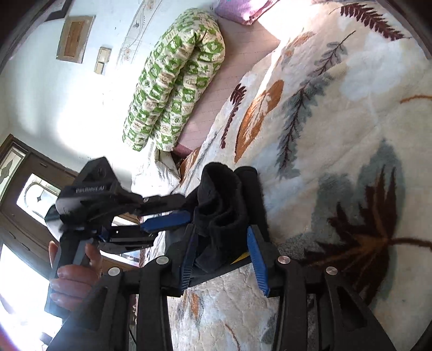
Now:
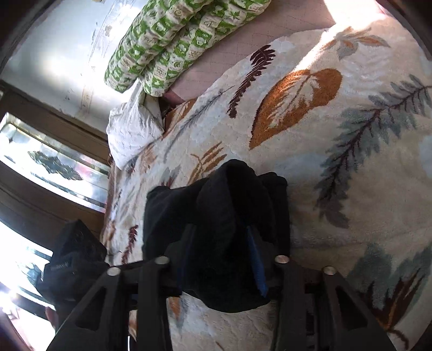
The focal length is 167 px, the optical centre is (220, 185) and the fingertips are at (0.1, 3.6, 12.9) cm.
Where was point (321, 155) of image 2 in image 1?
[276, 142]
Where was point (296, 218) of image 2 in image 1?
[265, 190]
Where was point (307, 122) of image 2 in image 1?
[265, 126]
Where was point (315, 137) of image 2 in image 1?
[271, 133]
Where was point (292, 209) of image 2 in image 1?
[263, 187]
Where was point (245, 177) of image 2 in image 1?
[223, 173]
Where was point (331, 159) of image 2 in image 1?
[282, 140]
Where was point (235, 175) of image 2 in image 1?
[216, 174]
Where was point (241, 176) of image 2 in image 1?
[221, 173]
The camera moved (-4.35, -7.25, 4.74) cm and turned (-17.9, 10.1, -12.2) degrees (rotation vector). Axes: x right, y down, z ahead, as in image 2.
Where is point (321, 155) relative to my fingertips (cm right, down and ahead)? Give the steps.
In image 1: (276, 142)
Lens distortion: large, but it mostly cancels out here
Without the rotation = (276, 142) rotated by (17.9, -10.1, 12.2) degrees = (264, 95)
Parallax in y = 95 - 155 = -60 px
Pixels from centre = 95 - 185 = -90 px
Depth = (focal length × move down - pixels from centre × move ahead) / parallax = (167 × (-7.25) - (-90) × 4.74) / (-60) = (-1210.75 - (-426.6)) / (-60) = -784.15 / (-60) = 13.1 cm
Right of the camera ≈ 9.4 cm
Down from the camera ≈ -2.8 cm
Offset = (right, down, depth) - fingertips = (9.4, -2.8, 13.1) - (0.1, 3.6, 12.9) = (9.3, -6.4, 0.2) cm
Between the fingers? no
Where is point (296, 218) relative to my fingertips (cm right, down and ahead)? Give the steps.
In image 1: (265, 190)
Lens distortion: small
Without the rotation = (265, 190) rotated by (17.9, -10.1, 12.2) degrees = (239, 144)
Parallax in y = 144 - 218 = -74 px
Pixels from centre = 144 - 185 = -41 px
Depth = (focal length × move down - pixels from centre × move ahead) / parallax = (167 × (-7.25) - (-41) × 4.74) / (-74) = (-1210.75 - (-194.34)) / (-74) = -1016.41 / (-74) = 13.7 cm
Right of the camera ≈ 6.8 cm
Down from the camera ≈ 2.9 cm
Offset = (right, down, depth) - fingertips = (6.8, 2.9, 13.7) - (0.1, 3.6, 12.9) = (6.7, -0.7, 0.8) cm
Between the fingers? no
